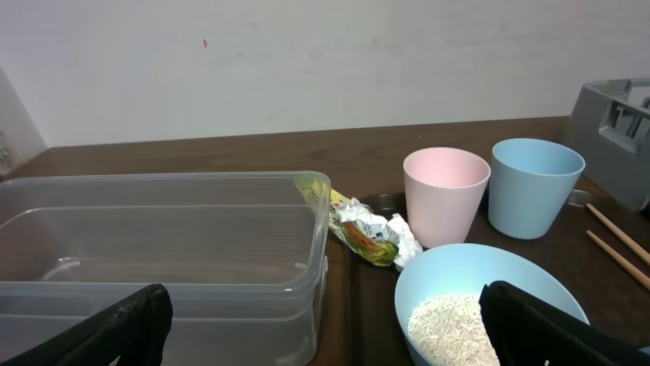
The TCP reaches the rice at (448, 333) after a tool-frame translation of 89 millimeters right, 130 millimeters down and 95 millimeters forward.
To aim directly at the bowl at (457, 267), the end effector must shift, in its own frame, down.
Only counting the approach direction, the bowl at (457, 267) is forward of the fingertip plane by 138 millimeters.
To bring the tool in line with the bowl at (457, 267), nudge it right.
